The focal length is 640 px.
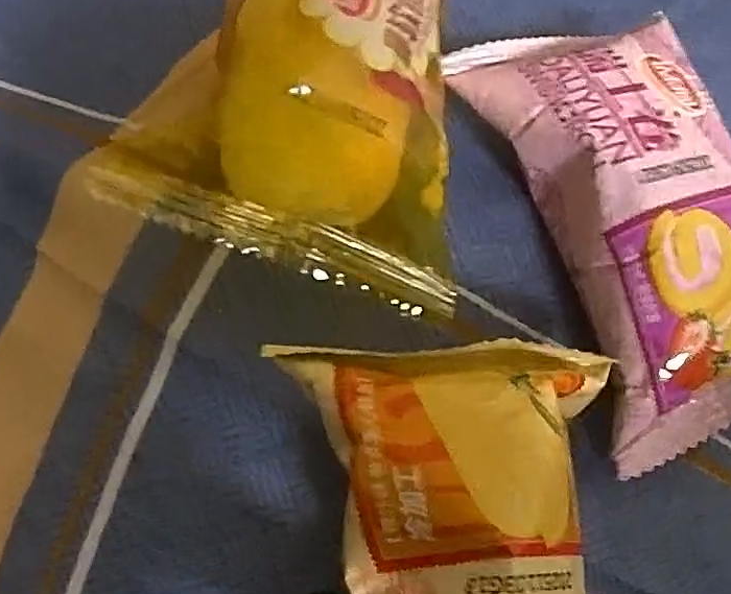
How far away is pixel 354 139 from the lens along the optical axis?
11.5 cm

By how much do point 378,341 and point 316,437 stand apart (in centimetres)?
2.5

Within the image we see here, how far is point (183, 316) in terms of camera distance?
0.462ft

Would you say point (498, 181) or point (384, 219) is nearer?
point (384, 219)

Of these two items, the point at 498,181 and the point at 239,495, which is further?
the point at 498,181

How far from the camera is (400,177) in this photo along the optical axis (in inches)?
4.80

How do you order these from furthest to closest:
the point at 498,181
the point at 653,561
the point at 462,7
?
the point at 462,7 → the point at 498,181 → the point at 653,561

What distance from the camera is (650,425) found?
120mm

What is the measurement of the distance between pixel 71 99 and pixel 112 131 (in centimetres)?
2.1

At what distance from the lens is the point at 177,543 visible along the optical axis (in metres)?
0.123

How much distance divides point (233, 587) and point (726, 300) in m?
0.116

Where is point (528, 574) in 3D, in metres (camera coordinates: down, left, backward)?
(0.042, -0.025, -0.089)

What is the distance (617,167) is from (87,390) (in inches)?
4.83

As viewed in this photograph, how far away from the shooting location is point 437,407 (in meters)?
0.101

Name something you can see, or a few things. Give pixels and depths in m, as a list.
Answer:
- pink strawberry pack (660, 208): 0.118 m
- yellow cake pack (326, 113): 0.113 m

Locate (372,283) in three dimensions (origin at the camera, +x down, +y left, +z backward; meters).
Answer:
(-0.003, -0.001, -0.130)

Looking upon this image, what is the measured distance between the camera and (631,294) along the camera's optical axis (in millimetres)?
120

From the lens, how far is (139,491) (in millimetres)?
127
